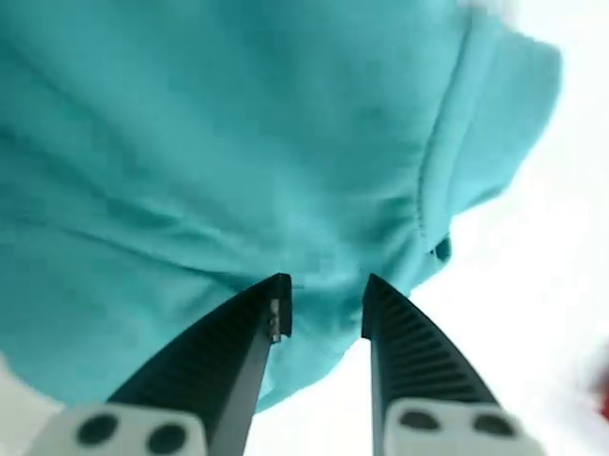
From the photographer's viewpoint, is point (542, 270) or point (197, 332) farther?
point (542, 270)

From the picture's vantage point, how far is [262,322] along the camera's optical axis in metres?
0.113

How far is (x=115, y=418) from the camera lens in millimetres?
73

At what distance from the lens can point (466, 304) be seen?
15.7 cm

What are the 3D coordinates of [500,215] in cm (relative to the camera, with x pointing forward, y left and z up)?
(14.3, -6.2, 0.4)

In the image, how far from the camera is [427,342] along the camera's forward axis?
0.099m

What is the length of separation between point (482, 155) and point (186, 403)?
0.351 feet

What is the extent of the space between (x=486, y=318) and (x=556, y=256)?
33mm

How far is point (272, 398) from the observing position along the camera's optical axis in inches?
6.86

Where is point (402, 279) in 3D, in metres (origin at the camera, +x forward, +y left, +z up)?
(0.145, -0.030, -0.017)

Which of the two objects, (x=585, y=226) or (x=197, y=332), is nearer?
(x=197, y=332)

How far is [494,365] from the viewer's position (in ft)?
0.550

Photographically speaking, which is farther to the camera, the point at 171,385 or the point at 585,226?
the point at 585,226

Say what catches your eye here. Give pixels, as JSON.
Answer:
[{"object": "shirt", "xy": [238, 142]}]

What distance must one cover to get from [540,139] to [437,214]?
0.125 ft

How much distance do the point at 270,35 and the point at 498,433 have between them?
0.359ft

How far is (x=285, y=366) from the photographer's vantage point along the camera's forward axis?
0.165 metres

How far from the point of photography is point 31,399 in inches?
6.96
